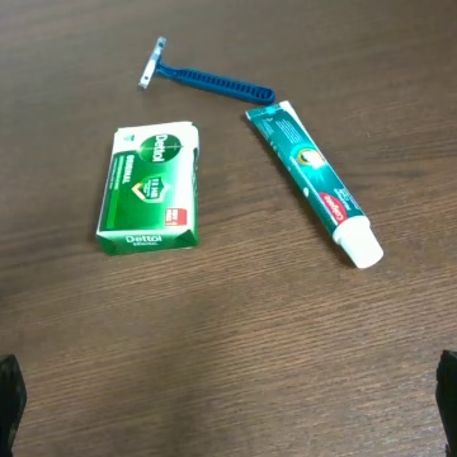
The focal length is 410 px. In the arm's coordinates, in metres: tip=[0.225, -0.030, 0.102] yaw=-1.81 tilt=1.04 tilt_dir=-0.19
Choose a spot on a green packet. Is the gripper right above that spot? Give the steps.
Green packet: at (150, 188)
Where the gripper would land: (244, 447)
Gap right in the image ≈ -0.052 m
Gap up in the image ≈ 0.136 m
Image right, in the arm's axes = (cos(yaw), sin(yaw)) = (cos(-1.81), sin(-1.81)) = (-0.237, -0.972)
Image up, in the arm's axes = (-sin(yaw), cos(yaw)) = (0.972, -0.237)
Move = gap right × image right + gap up × image up = -0.052 × (-0.237, -0.972) + 0.136 × (0.972, -0.237) = (0.145, 0.018) m
Target = tip + move = (0.225, -0.030) + (0.145, 0.018) = (0.370, -0.012) m
Length of the move = √(0.145² + 0.018²) = 0.146 m
Lined up (within 0.02 m)? 0.146 ≥ 0.02, so no
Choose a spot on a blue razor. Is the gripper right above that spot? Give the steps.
Blue razor: at (203, 80)
Where the gripper would land: (244, 447)
Gap right in the image ≈ -0.025 m
Gap up in the image ≈ 0.264 m
Image right, in the arm's axes = (cos(yaw), sin(yaw)) = (cos(-1.81), sin(-1.81)) = (-0.237, -0.972)
Image up, in the arm's axes = (-sin(yaw), cos(yaw)) = (0.972, -0.237)
Move = gap right × image right + gap up × image up = -0.025 × (-0.237, -0.972) + 0.264 × (0.972, -0.237) = (0.263, -0.038) m
Target = tip + move = (0.225, -0.030) + (0.263, -0.038) = (0.488, -0.068) m
Length of the move = √(0.263² + (-0.038)²) = 0.266 m
Lined up (within 0.02 m)? 0.266 ≥ 0.02, so no
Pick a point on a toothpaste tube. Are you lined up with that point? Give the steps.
Toothpaste tube: at (316, 187)
Where the gripper would land: (244, 447)
Gap right in the image ≈ 0.049 m
Gap up in the image ≈ 0.137 m
Image right, in the arm's axes = (cos(yaw), sin(yaw)) = (cos(-1.81), sin(-1.81)) = (-0.237, -0.972)
Image up, in the arm's axes = (-sin(yaw), cos(yaw)) = (0.972, -0.237)
Move = gap right × image right + gap up × image up = 0.049 × (-0.237, -0.972) + 0.137 × (0.972, -0.237) = (0.122, -0.080) m
Target = tip + move = (0.225, -0.030) + (0.122, -0.080) = (0.347, -0.110) m
Length of the move = √(0.122² + (-0.080)²) = 0.146 m
Lined up (within 0.02 m)? 0.146 ≥ 0.02, so no
